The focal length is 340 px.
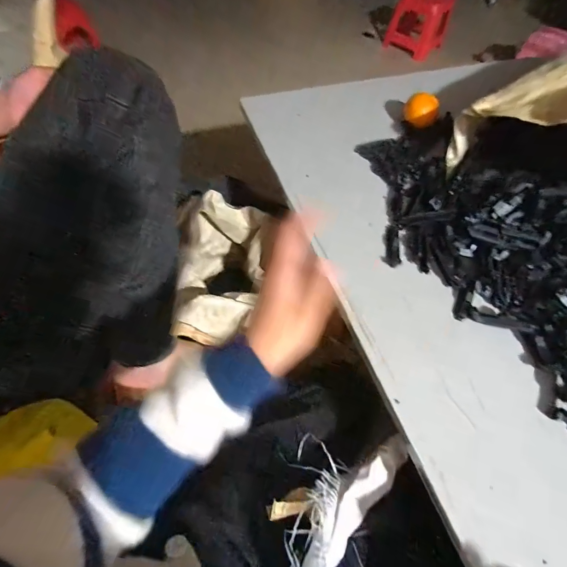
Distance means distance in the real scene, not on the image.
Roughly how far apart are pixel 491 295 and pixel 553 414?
145 millimetres

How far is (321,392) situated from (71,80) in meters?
0.482

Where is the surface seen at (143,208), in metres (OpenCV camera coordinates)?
(-0.213, -0.115, 0.513)

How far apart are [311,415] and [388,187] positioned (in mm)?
365

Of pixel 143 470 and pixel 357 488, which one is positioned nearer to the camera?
pixel 143 470

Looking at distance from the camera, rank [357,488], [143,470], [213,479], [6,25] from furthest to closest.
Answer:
[6,25] → [213,479] → [357,488] → [143,470]

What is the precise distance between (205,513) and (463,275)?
43.3cm

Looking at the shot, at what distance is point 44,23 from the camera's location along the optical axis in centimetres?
60.5

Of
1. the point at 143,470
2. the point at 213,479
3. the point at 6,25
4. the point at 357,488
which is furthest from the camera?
the point at 6,25

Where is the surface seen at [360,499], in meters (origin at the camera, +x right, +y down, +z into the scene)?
(0.084, 0.236, 0.372)

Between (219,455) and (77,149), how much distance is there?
423 mm

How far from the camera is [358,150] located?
58.5 centimetres

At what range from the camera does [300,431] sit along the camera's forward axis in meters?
0.446

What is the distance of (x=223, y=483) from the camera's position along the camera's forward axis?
0.414 meters

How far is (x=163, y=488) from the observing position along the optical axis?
0.302 meters

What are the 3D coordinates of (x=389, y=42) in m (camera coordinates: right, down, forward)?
(0.629, -1.438, 1.968)

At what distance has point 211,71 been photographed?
47.52 inches

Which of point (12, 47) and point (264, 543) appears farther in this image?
point (12, 47)

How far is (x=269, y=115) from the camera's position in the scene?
24.42 inches

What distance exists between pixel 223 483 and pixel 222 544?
0.058 m

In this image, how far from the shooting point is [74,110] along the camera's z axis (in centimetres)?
40.0

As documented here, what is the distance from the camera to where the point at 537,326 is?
1.298 ft

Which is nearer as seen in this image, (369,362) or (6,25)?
(369,362)
